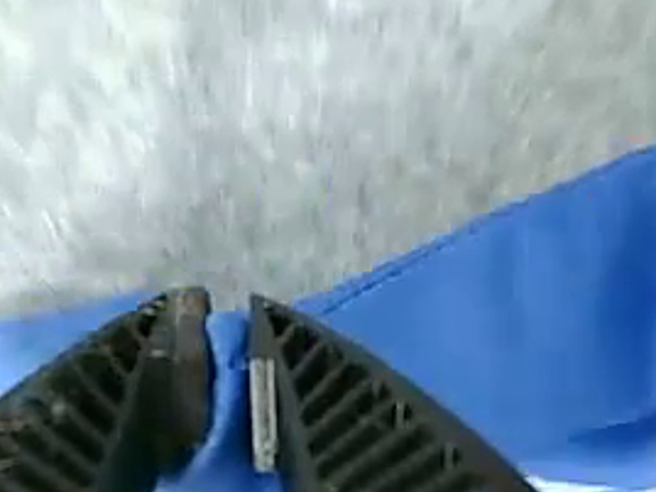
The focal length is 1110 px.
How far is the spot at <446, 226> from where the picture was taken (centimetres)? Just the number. 27.1
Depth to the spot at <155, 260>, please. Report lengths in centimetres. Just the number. 26.8
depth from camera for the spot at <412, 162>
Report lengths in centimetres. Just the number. 26.9
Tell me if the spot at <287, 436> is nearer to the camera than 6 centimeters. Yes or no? no
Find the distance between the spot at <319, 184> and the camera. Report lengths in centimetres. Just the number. 27.0
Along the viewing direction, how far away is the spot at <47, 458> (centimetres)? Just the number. 10.5
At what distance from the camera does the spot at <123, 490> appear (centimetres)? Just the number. 10.9
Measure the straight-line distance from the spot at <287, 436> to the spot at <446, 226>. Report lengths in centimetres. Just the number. 16.3
